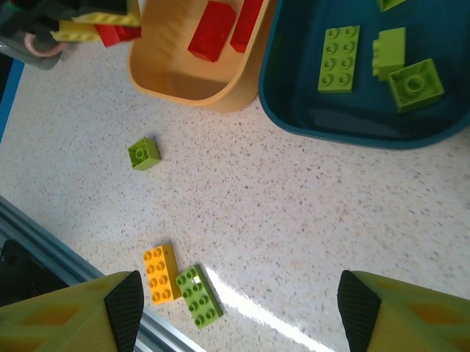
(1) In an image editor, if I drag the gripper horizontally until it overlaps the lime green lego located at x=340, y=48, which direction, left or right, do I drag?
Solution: Right.
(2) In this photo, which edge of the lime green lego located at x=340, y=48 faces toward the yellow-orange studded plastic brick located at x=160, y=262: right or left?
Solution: Left.
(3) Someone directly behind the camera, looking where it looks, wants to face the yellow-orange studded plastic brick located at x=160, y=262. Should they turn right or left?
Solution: Left.
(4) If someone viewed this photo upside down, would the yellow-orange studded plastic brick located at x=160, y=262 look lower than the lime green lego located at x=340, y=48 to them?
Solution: No.
